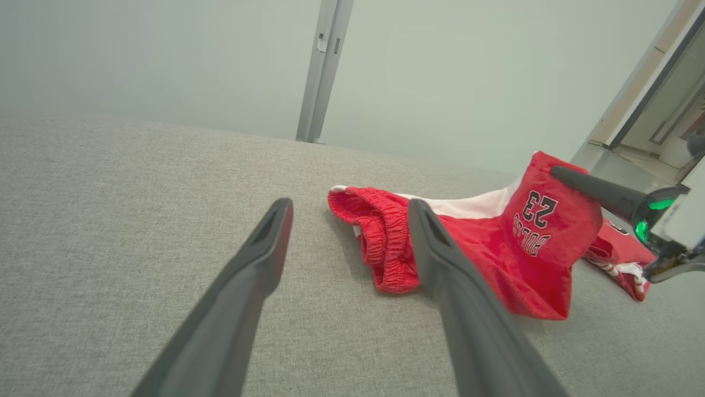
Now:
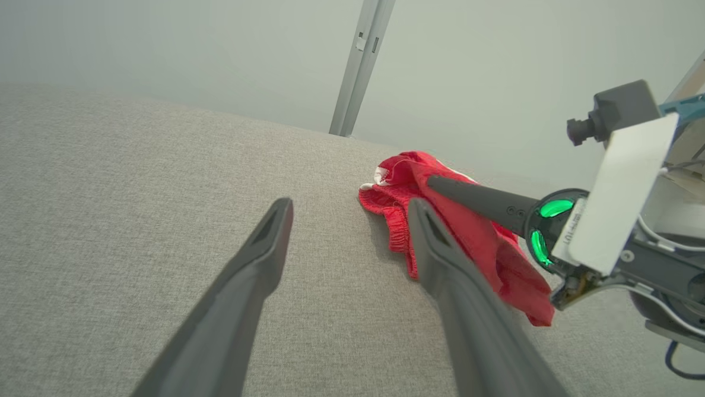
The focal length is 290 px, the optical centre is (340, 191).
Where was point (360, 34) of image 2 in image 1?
[320, 35]
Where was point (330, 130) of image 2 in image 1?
[297, 135]
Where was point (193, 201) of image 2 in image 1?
[132, 229]
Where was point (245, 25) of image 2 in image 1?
[198, 31]
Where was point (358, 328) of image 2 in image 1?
[318, 356]
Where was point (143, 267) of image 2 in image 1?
[71, 311]
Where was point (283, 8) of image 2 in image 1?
[238, 12]
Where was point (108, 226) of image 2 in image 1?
[31, 266]
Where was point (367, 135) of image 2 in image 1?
[336, 138]
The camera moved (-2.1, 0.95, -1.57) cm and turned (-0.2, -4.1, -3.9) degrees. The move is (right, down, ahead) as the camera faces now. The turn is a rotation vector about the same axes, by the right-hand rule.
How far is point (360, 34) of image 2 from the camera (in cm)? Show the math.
In image 1: (320, 35)
Lens distortion: small
With the camera's turn undone = (320, 35) rotated by (0.2, 4.1, 3.9) degrees = (351, 34)
Shift in x = 351 - 360 = -9 px, too small to triangulate
Depth by eye ~ 67.9 cm
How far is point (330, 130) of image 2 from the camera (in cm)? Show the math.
In image 1: (297, 135)
Lens distortion: small
With the camera's turn undone = (297, 135) rotated by (0.2, 4.1, 3.9) degrees = (322, 132)
Shift in x = 322 - 330 = -8 px, too small to triangulate
Depth by eye ~ 80.5 cm
